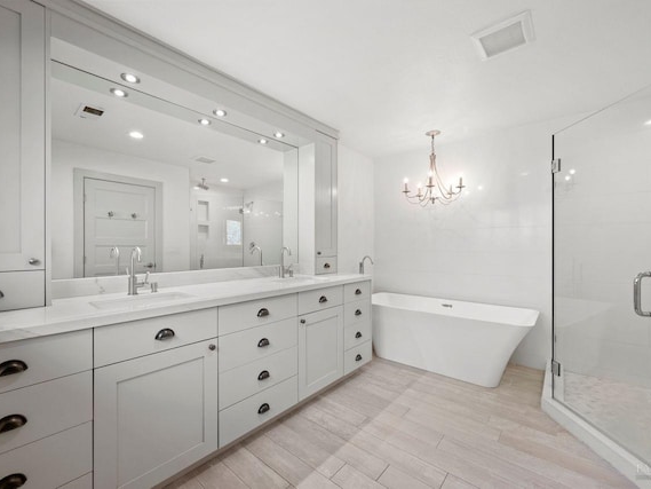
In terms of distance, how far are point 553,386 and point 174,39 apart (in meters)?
3.58

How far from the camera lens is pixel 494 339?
2.49 meters

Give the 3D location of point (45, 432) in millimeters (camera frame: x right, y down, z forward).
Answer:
(-1052, 703, 1034)

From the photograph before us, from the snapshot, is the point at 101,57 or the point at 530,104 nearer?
the point at 101,57

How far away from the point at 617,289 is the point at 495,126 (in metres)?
1.86

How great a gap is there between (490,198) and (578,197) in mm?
1011

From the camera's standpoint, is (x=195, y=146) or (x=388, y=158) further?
(x=388, y=158)

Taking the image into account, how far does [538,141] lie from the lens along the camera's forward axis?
2960mm

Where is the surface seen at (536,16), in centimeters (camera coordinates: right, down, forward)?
(112, -122, 156)

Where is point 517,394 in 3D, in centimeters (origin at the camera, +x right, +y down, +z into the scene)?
(160, 125, 244)

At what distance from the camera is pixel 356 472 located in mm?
1579

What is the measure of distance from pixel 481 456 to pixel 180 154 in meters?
2.85

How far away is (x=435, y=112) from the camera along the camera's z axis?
2685 mm

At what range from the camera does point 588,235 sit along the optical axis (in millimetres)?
2163

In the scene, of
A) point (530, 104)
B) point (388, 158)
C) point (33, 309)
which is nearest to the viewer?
point (33, 309)

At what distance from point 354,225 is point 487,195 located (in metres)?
1.55

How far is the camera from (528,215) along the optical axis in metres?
3.02

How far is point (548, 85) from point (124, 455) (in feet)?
11.6

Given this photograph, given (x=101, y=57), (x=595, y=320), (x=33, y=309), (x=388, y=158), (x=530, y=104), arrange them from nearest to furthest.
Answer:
1. (x=33, y=309)
2. (x=101, y=57)
3. (x=595, y=320)
4. (x=530, y=104)
5. (x=388, y=158)

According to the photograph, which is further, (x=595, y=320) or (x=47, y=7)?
(x=595, y=320)

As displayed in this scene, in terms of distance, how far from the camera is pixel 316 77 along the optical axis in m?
2.09

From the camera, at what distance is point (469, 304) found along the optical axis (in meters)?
3.22

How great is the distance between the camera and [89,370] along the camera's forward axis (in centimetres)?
114
